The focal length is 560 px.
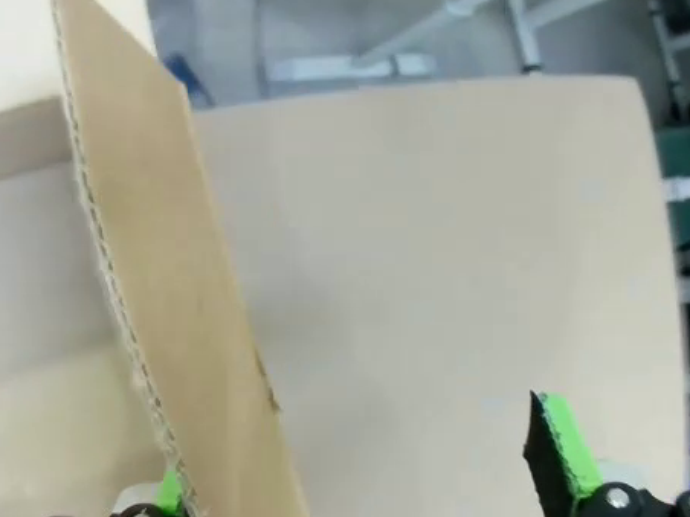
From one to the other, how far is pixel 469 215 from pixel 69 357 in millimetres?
241

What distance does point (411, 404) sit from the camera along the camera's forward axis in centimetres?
31.0

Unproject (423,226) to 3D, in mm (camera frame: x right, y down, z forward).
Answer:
(46, -19, 323)

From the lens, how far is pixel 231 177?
284 millimetres

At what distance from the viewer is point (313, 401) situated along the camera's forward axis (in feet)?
0.948

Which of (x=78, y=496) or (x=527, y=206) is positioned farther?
(x=527, y=206)

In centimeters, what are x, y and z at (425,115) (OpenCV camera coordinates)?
(4.9, -8.8, 33.0)

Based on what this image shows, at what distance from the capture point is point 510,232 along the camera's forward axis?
34.7 centimetres

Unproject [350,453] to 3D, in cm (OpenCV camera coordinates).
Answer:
(0.3, 10.7, 29.4)

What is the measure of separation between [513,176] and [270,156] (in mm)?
162

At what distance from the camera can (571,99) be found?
0.382 m

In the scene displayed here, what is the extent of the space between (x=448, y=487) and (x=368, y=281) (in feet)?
0.445

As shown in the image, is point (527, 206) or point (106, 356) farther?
point (527, 206)

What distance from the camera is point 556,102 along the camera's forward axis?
1.233 ft

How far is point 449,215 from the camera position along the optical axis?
0.331 metres

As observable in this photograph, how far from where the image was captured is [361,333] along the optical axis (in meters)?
0.302

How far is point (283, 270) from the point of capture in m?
0.289

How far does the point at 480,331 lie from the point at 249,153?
0.172m

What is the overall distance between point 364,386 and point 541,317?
133mm

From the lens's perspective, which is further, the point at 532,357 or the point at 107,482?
the point at 532,357

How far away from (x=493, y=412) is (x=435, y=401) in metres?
0.044
